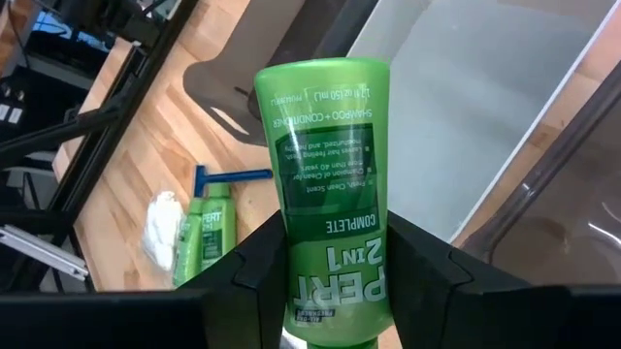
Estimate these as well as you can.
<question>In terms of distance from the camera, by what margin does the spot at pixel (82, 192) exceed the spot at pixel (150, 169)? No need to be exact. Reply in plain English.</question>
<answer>Roughly 0.08m.</answer>
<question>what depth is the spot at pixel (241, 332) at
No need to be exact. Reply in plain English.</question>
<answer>It's 0.05m away.</answer>
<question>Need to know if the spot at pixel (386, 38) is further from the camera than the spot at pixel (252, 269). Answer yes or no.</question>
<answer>Yes</answer>
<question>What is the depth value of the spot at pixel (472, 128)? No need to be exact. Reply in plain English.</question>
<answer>It's 0.24m away.</answer>
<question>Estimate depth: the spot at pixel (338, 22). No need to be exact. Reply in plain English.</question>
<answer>The depth is 0.22m.</answer>
